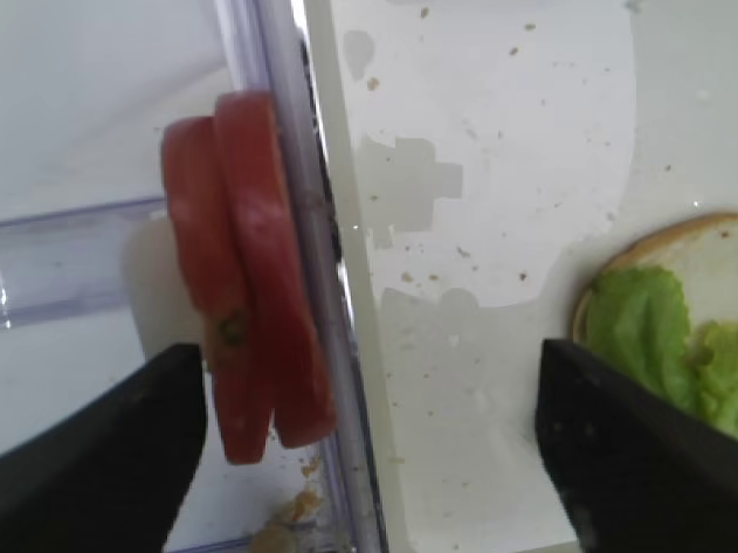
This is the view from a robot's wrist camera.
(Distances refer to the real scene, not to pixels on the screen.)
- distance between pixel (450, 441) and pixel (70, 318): 14.2 centimetres
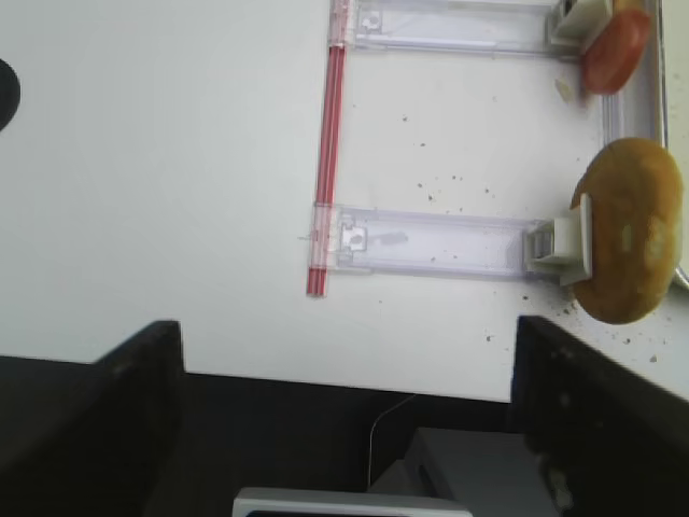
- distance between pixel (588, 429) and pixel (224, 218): 25.3 centimetres
